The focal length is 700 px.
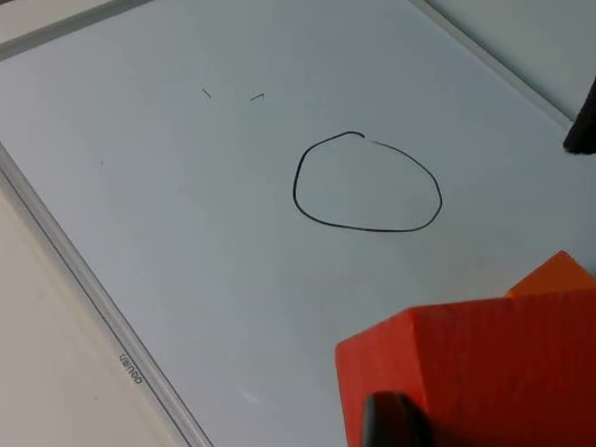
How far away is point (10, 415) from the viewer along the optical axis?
0.398 m

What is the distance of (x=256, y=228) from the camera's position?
0.479 meters

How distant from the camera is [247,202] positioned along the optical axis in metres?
0.491

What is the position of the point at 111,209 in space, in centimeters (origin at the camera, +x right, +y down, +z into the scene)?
(-12.7, -0.9, 48.0)

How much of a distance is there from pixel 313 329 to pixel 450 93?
24.5 centimetres

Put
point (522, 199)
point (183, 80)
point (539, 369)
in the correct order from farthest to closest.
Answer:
1. point (183, 80)
2. point (522, 199)
3. point (539, 369)

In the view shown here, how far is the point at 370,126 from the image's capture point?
0.542 m

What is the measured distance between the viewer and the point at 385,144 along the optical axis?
0.532m

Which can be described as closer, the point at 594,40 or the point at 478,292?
the point at 478,292

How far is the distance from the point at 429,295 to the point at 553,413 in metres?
0.351

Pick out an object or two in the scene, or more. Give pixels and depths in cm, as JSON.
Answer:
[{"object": "red cube", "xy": [531, 390], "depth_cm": 11.3}]

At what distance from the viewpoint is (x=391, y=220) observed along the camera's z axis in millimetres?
492

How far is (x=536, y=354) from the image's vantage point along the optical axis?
0.115m

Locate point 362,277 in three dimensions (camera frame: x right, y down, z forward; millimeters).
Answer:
(43, 36, 463)

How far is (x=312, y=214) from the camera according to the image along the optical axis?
0.489 m

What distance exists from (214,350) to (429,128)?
0.808 ft

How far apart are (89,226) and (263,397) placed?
6.55 inches
